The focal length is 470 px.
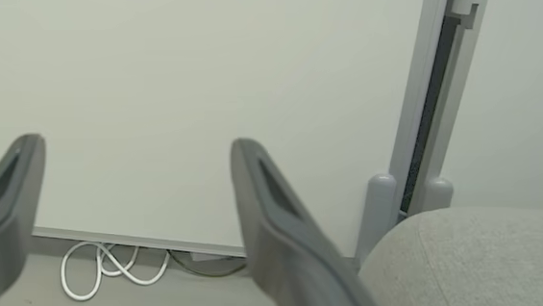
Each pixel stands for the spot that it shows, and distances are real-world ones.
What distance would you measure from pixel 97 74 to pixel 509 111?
60.4 centimetres

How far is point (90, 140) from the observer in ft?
2.445

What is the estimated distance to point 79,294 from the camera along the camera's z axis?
0.790 metres

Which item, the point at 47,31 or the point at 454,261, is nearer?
the point at 454,261

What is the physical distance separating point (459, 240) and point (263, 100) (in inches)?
13.79

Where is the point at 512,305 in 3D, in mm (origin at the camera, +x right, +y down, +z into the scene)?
(167, 108, 393)

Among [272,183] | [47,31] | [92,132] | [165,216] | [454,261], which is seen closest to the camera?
[272,183]

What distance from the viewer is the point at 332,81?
731 mm

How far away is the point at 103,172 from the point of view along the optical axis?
774mm

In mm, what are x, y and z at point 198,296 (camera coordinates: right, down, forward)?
(-129, 254, 839)

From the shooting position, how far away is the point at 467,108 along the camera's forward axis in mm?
765

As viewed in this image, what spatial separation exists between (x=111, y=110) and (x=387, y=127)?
42.4cm

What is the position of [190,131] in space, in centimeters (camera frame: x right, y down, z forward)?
(-12.8, -3.4, 75.0)

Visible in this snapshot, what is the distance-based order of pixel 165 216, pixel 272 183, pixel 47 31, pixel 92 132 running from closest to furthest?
pixel 272 183 → pixel 47 31 → pixel 92 132 → pixel 165 216

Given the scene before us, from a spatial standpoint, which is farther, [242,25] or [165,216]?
[165,216]

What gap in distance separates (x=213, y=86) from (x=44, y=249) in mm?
494

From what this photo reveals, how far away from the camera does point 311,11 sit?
2.240 ft

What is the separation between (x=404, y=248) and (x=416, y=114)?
319 mm

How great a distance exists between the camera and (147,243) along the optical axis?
0.841 metres

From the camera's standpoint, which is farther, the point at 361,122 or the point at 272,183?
the point at 361,122

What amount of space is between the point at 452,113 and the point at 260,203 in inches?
28.59

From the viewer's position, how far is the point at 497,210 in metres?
0.536

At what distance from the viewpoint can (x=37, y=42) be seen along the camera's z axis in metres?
0.665
